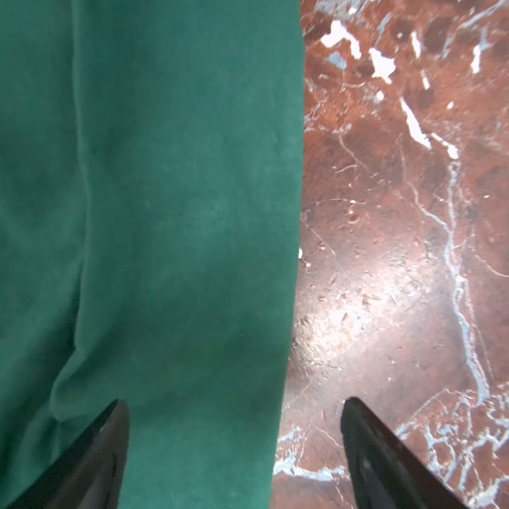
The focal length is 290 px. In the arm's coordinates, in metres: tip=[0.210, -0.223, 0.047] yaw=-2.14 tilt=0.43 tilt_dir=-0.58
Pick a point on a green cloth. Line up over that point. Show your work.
Green cloth: at (66, 149)
Where the gripper would land: (233, 370)
Gap right in the image ~ -0.071 m
Gap up in the image ~ 0.091 m
Image right, in the arm's axes = (cos(yaw), sin(yaw)) = (cos(-2.14), sin(-2.14)) = (-0.539, -0.842)
Image up, in the arm's axes = (-sin(yaw), cos(yaw)) = (0.842, -0.539)
Move = gap right * image right + gap up * image up = -0.071 * (-0.539, -0.842) + 0.091 * (0.842, -0.539) = (0.115, 0.011) m
New position = tip + move = (0.210, -0.223) + (0.115, 0.011) = (0.325, -0.212) m
Length of the move = sqrt(0.115**2 + 0.011**2) = 0.116 m
Lined up before the move (within 0.02 m)? 0.116 >= 0.02, so no
